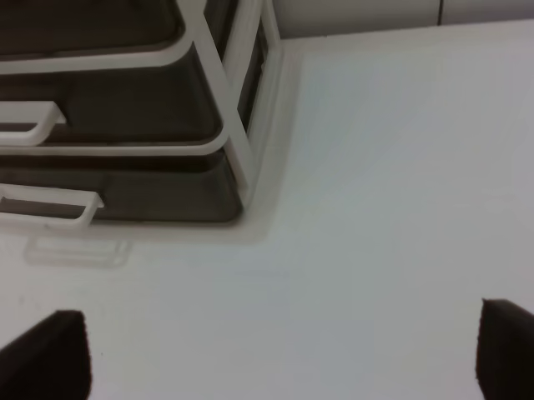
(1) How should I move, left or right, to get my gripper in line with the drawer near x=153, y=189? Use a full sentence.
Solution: Relative to the end effector, the drawer near x=153, y=189 falls on the left.
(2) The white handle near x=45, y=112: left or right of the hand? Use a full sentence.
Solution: In this image, the white handle near x=45, y=112 sits on the gripper's left.
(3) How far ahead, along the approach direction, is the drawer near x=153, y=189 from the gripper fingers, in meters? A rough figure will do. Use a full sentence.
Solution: The drawer near x=153, y=189 lies ahead of the gripper tips, along the gripper axis, by 0.30 meters.
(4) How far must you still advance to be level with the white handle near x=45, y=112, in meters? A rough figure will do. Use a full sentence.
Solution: The forward offset of the white handle near x=45, y=112 from the gripper's fingertips along the gripper's axis is 0.25 meters.
